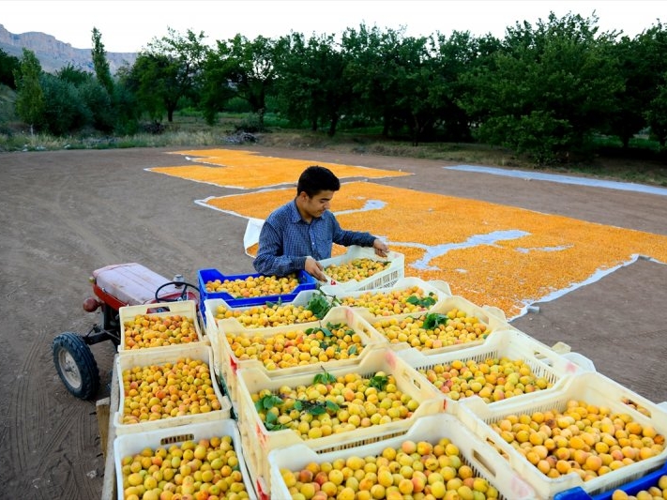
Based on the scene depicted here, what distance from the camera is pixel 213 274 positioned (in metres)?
4.12

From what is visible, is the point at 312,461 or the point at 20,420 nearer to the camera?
the point at 312,461

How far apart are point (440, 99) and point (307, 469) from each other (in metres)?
31.0

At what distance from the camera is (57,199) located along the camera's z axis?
13.1 meters

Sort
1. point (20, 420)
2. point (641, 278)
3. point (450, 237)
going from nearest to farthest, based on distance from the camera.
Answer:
point (20, 420)
point (641, 278)
point (450, 237)

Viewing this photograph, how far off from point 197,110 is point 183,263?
2112 inches

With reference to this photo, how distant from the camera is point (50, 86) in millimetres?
32905

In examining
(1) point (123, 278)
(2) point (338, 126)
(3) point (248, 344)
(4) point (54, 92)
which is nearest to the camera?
(3) point (248, 344)

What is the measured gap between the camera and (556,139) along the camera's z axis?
2204cm

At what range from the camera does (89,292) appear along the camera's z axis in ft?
22.3

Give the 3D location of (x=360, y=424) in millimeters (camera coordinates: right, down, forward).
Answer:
(126, 806, 2194)

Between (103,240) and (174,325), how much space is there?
6.56 metres

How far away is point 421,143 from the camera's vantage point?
111 ft

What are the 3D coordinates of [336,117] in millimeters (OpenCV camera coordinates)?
(225, -10321, 37094)

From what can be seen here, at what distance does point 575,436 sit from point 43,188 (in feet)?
53.7

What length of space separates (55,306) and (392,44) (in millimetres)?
30703

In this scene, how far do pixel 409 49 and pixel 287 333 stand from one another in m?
31.8

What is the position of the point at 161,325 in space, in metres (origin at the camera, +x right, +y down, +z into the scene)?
(-1.27, 0.56, 3.53)

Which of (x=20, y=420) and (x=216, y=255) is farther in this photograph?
(x=216, y=255)

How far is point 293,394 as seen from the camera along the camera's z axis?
2.40 metres

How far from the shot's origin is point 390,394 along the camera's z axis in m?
2.42

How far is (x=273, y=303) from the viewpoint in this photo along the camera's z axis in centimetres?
351

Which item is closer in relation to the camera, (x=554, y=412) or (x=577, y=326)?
(x=554, y=412)
